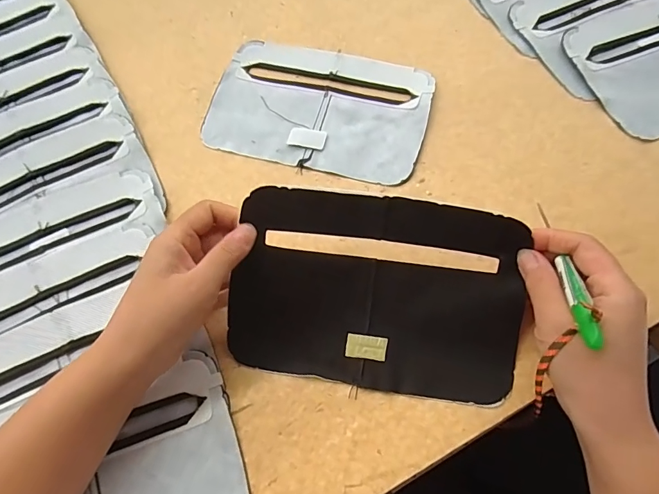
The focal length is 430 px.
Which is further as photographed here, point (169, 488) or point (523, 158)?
point (523, 158)

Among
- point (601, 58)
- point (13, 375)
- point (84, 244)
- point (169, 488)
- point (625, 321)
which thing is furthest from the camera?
point (601, 58)

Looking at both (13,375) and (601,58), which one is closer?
(13,375)

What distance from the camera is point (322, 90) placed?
39.5 cm

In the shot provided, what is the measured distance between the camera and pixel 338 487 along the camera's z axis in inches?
10.41

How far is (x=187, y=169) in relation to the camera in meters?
0.372

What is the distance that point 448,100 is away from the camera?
379 mm

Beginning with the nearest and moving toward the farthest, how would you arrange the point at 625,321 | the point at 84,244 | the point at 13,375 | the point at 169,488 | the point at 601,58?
1. the point at 625,321
2. the point at 169,488
3. the point at 13,375
4. the point at 84,244
5. the point at 601,58

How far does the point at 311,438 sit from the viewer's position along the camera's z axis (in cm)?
27.8

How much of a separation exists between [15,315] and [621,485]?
413 mm

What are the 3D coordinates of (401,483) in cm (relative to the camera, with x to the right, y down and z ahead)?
(4.4, 14.5, 26.3)

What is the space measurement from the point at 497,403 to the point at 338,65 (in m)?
0.318

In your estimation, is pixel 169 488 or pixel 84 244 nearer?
pixel 169 488

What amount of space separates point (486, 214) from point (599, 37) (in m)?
0.244

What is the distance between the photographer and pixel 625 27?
1.279ft

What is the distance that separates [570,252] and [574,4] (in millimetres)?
283

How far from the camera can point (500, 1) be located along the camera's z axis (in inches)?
16.48

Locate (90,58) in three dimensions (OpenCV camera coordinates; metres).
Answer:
(-0.232, -0.184, 0.418)

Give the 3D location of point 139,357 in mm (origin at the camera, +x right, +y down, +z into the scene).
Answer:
(-108, 63, 243)

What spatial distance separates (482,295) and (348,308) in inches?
3.57

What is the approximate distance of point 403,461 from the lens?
0.268m

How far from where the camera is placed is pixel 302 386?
293 millimetres
